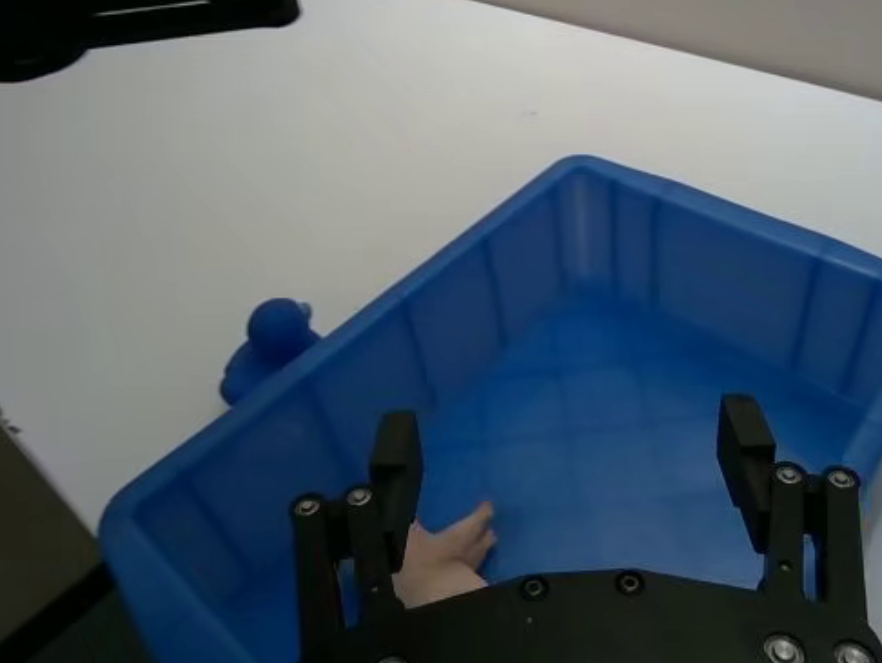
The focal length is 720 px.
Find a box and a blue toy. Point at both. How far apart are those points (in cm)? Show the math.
Box: at (750, 242), depth ≈ 29.3 cm
Blue toy: at (274, 333), depth ≈ 31.6 cm
Gap in the image plane ≈ 20.8 cm
Depth gap = 31.6 - 29.3 = 2.3 cm
Straight-line distance = √(gap in the image plane² + depth gap²) = √(20.8² + 2.3²) = 20.9 cm
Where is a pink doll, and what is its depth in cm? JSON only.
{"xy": [449, 544], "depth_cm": 23.7}
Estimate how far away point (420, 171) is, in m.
0.47
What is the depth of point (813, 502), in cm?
14.8
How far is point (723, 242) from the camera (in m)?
0.30
